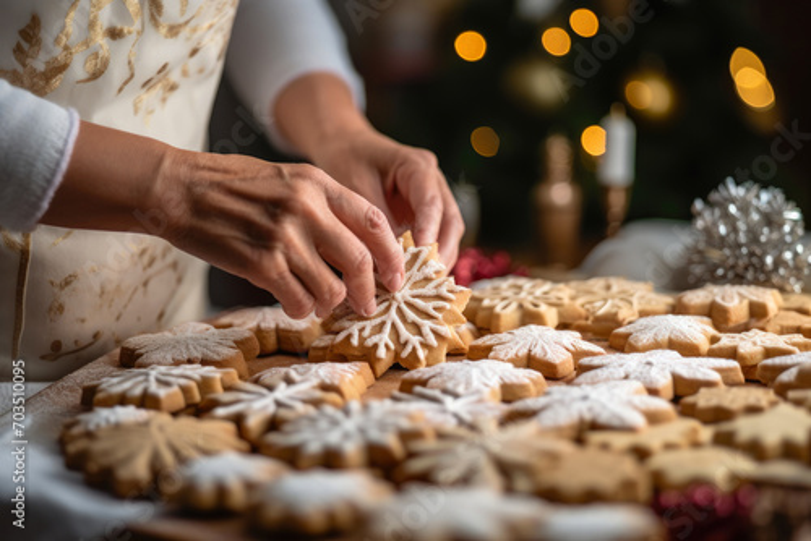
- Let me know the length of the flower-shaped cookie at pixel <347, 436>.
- 7.6 cm
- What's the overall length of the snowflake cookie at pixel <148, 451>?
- 7.5 cm
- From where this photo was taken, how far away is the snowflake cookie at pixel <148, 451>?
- 52.0 cm
